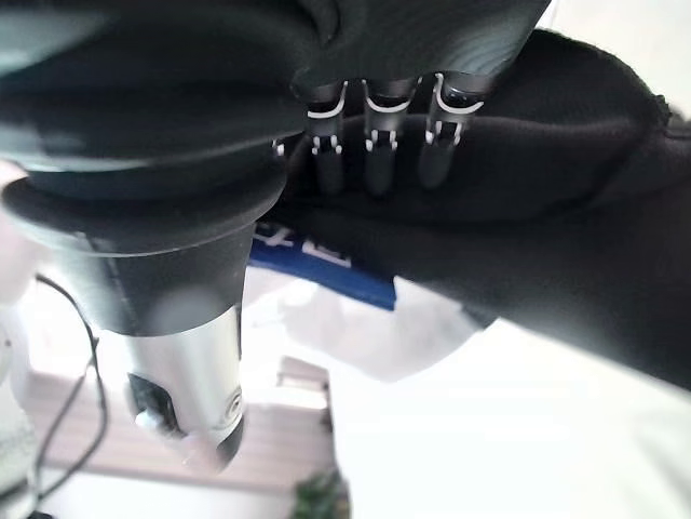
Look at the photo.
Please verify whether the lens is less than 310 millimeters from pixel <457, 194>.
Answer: Yes
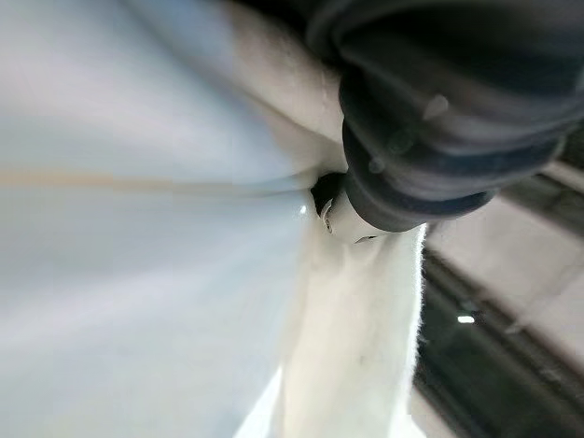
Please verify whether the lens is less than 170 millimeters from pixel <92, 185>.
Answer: Yes
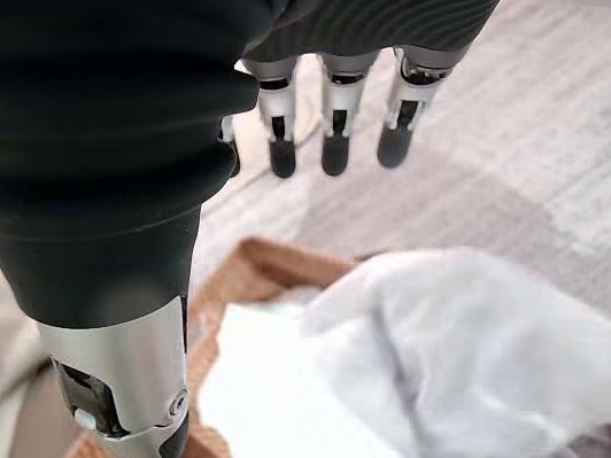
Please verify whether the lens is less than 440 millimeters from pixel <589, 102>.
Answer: No
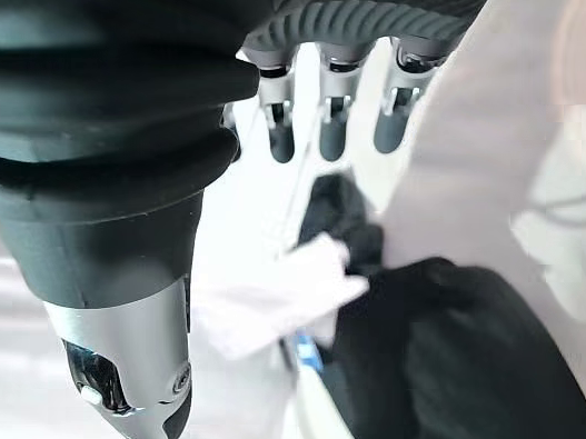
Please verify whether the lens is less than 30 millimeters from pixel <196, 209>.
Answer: No
